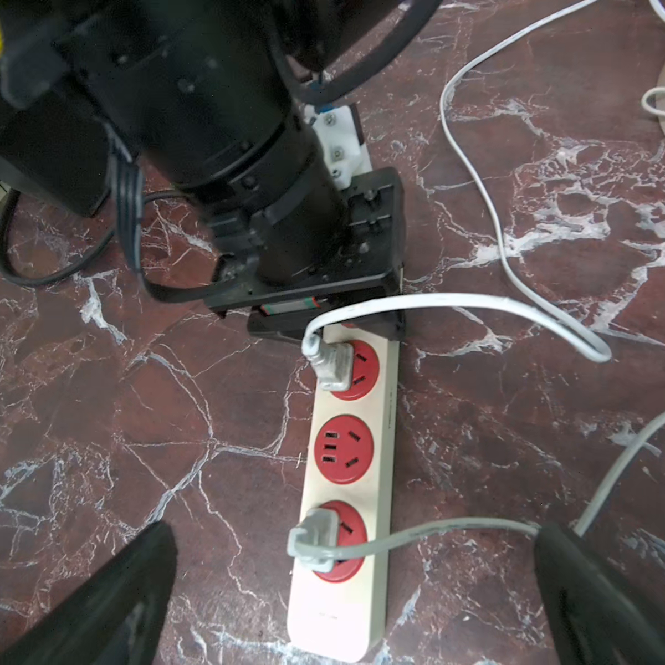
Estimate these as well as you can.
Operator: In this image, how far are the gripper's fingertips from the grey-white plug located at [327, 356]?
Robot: 0.117 meters
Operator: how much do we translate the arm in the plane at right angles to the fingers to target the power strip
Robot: Left 0.011 meters, down 0.118 meters
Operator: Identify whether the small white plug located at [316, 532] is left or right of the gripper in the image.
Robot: Left
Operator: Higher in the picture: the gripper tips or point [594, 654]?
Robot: The gripper tips
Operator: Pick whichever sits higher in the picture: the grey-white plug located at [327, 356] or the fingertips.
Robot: The grey-white plug located at [327, 356]
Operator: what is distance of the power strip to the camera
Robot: 0.191 meters
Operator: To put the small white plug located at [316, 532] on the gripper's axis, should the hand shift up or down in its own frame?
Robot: Down
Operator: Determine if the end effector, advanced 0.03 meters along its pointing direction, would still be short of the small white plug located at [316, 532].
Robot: Yes
